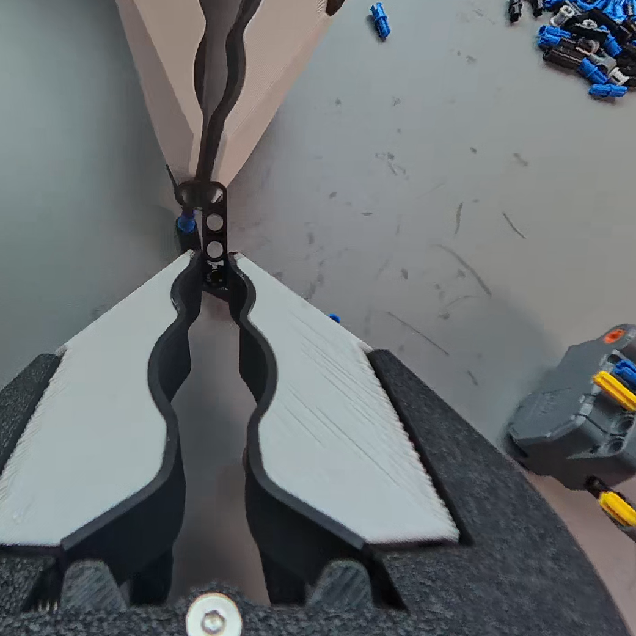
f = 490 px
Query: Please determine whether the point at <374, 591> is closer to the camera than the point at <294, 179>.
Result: yes
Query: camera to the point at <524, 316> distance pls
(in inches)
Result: 8.3 inches
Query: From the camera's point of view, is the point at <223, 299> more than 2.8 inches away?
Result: yes
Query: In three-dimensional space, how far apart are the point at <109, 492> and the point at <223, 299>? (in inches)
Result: 4.2 inches
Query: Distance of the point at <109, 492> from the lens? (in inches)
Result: 2.6 inches
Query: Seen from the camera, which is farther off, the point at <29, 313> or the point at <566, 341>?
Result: the point at <566, 341>
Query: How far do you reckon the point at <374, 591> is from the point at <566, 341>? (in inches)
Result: 6.9 inches
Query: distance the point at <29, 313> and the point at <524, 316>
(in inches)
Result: 7.2 inches
